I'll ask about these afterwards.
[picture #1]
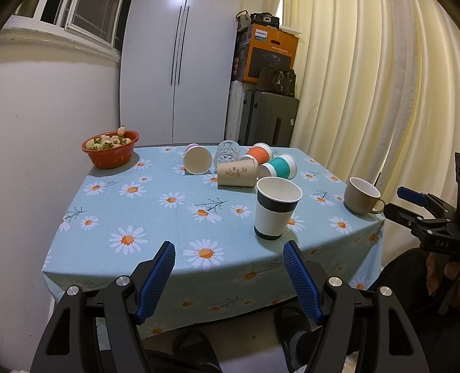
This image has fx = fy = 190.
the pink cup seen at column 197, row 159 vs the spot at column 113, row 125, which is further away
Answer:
the spot at column 113, row 125
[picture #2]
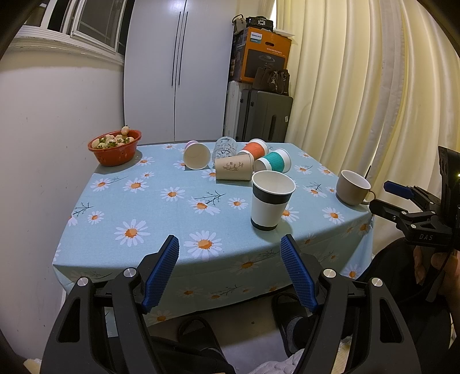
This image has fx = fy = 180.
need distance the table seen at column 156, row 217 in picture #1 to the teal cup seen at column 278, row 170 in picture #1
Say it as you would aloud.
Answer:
thirty centimetres
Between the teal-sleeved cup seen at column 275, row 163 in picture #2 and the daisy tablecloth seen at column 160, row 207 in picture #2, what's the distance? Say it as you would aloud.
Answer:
thirty-one centimetres
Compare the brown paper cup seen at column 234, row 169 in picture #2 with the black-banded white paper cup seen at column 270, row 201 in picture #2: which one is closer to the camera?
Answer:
the black-banded white paper cup
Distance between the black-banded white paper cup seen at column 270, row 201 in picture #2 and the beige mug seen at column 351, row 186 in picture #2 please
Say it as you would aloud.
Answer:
twenty-eight centimetres
